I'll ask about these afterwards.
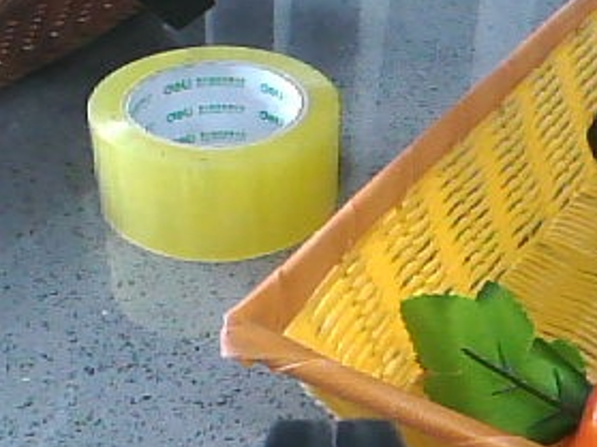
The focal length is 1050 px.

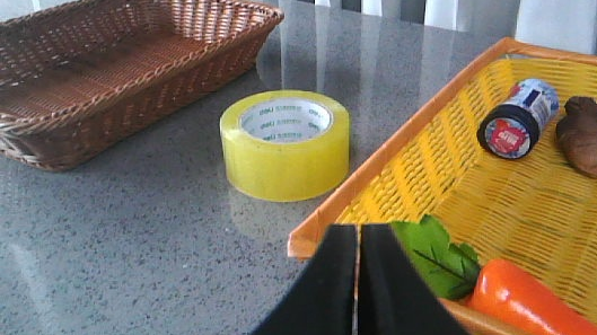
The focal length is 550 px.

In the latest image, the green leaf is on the right.
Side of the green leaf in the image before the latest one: right.
